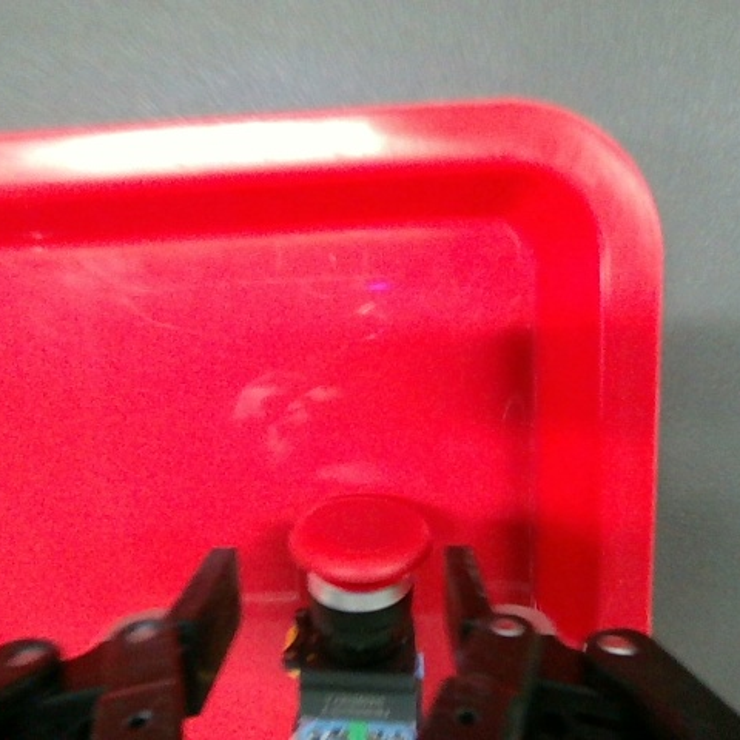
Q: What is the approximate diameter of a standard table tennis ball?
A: A standard table tennis ball is approximately 40 millimetres in diameter.
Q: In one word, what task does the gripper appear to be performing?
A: Grasping
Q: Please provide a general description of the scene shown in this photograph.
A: A red tray with raised, rounded edges rests on a plain grey surface. Inside it, a push button with a red mushroom-shaped cap and a dark body sits between the two dark fingers of a gripper. Bright light reflects off the upper rim of the tray.
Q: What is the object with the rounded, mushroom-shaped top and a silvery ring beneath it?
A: It is a push button of the kind commonly used as an emergency stop.
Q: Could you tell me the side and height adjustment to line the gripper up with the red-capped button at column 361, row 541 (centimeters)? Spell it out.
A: Right by one centimetre / up by two centimetres.
